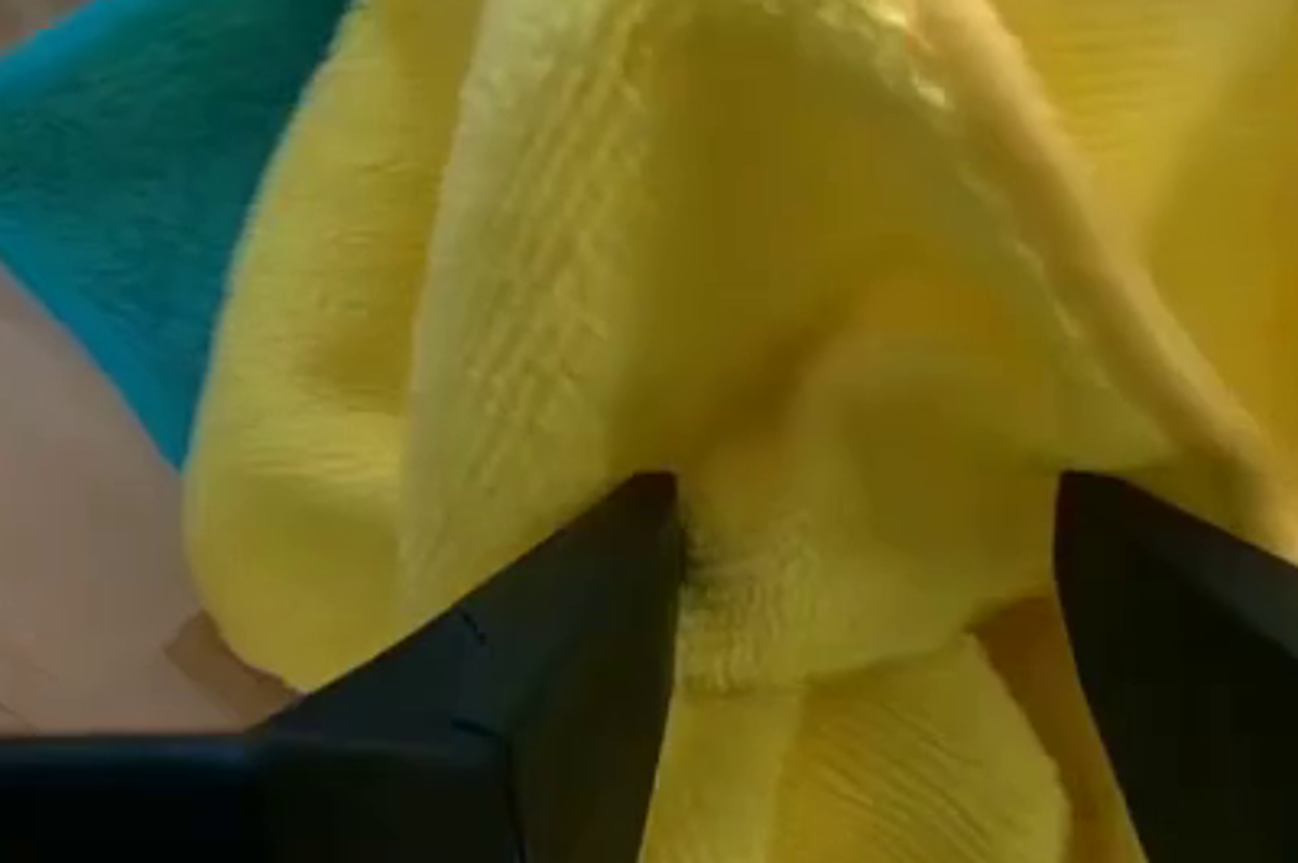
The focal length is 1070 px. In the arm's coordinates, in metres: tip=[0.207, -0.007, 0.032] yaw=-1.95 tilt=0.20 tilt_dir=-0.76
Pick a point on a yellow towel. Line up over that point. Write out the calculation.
Yellow towel: pixel (829, 306)
Where the gripper would land: (883, 522)
Gap right in the picture ≈ -0.006 m
Gap up in the picture ≈ 0.022 m
Picture right, in the arm's axes = (cos(yaw), sin(yaw)) = (cos(-1.95), sin(-1.95)) = (-0.370, -0.929)
Picture up, in the arm's axes = (-sin(yaw), cos(yaw)) = (0.929, -0.370)
Move = gap right × picture right + gap up × picture up = -0.006 × (-0.370, -0.929) + 0.022 × (0.929, -0.370) = (0.023, -0.003) m
Target = tip + move = (0.207, -0.007) + (0.023, -0.003) = (0.230, -0.010) m
Length of the move = √(0.023² + (-0.003)²) = 0.023 m
Lined up already (within 0.02 m)? 0.023 ≥ 0.02, so no
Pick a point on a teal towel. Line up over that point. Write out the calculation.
Teal towel: pixel (82, 173)
Where the gripper would land: (883, 522)
Gap right in the picture ≈ -0.096 m
Gap up in the picture ≈ 0.036 m
Picture right, in the arm's axes = (cos(yaw), sin(yaw)) = (cos(-1.95), sin(-1.95)) = (-0.370, -0.929)
Picture up, in the arm's axes = (-sin(yaw), cos(yaw)) = (0.929, -0.370)
Move = gap right × picture right + gap up × picture up = -0.096 × (-0.370, -0.929) + 0.036 × (0.929, -0.370) = (0.069, 0.076) m
Target = tip + move = (0.207, -0.007) + (0.069, 0.076) = (0.276, 0.069) m
Length of the move = √(0.069² + 0.076²) = 0.103 m
Lined up already (within 0.02 m)? 0.103 ≥ 0.02, so no
